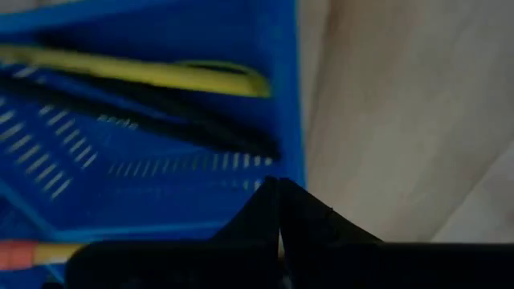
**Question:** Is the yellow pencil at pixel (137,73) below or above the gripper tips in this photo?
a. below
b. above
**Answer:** b.

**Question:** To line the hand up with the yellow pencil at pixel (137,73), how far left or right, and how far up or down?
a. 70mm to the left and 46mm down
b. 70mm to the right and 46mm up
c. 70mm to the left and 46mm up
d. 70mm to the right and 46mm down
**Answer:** c.

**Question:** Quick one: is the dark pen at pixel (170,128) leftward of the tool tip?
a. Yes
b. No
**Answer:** a.

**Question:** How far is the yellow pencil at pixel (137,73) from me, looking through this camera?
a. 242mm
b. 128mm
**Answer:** b.

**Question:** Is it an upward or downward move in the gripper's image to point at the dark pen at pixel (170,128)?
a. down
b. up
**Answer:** b.

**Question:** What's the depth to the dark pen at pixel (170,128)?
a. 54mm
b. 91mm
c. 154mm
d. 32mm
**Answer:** c.

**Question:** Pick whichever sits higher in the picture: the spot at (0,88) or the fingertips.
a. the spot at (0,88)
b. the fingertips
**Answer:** a.

